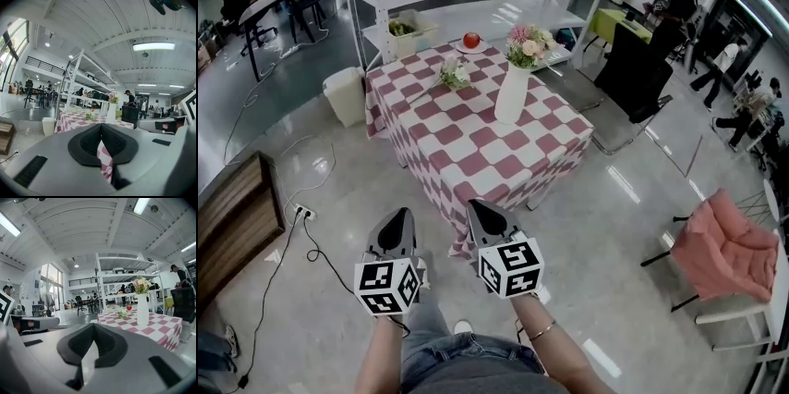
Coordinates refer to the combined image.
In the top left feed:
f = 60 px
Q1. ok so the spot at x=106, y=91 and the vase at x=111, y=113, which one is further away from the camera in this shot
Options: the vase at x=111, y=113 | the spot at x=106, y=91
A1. the spot at x=106, y=91

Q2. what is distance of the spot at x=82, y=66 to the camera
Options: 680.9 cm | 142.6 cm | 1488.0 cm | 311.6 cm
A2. 142.6 cm

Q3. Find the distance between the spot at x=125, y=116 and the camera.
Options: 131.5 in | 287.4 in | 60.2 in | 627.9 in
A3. 60.2 in

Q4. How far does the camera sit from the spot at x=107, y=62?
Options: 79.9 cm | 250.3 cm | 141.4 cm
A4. 250.3 cm

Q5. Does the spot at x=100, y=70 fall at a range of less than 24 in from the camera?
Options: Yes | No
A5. No

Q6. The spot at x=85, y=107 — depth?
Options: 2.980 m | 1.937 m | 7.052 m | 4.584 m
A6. 4.584 m

